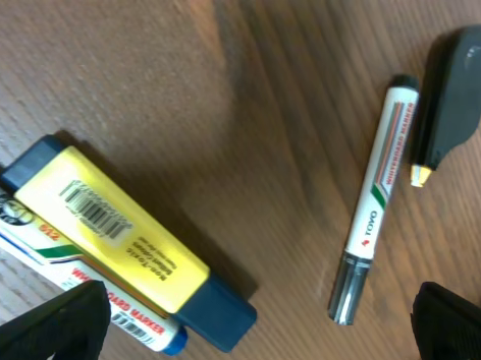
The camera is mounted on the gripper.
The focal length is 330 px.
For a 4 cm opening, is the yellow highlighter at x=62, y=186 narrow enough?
yes
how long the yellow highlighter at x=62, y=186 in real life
about 11 cm
